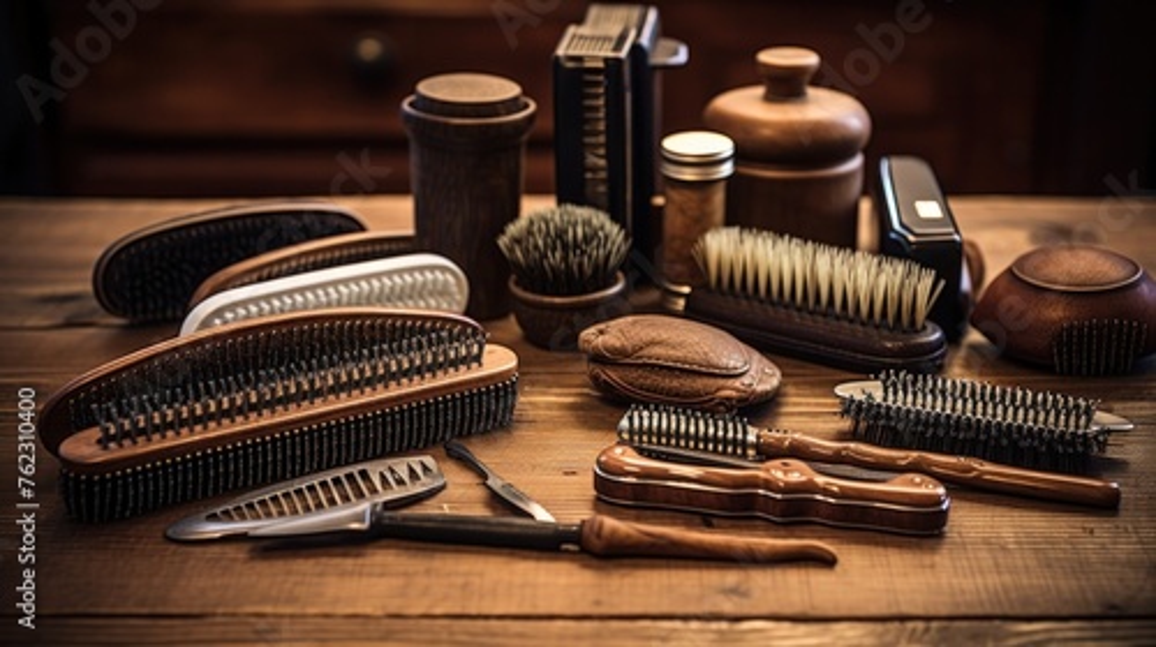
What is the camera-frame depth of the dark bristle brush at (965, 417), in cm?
101.2
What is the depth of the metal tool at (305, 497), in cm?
95.8
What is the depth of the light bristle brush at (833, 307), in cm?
116.2
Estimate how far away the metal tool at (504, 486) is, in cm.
97.7
